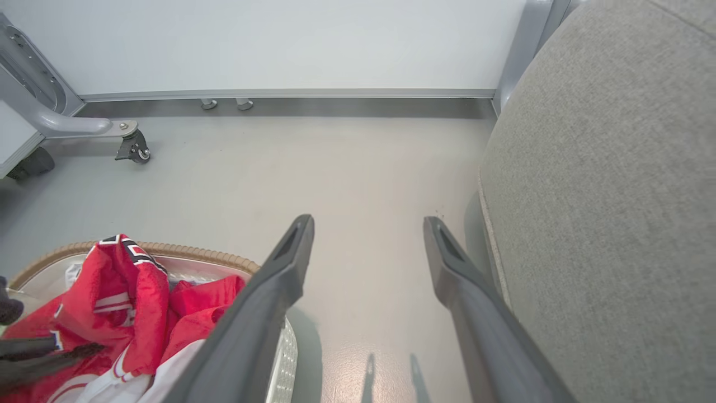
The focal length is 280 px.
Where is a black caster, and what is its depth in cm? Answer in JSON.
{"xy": [132, 151], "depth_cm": 52.9}
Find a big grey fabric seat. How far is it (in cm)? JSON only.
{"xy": [597, 172], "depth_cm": 15.4}
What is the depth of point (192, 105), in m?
0.691
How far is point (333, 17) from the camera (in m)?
0.450
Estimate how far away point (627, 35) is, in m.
0.156
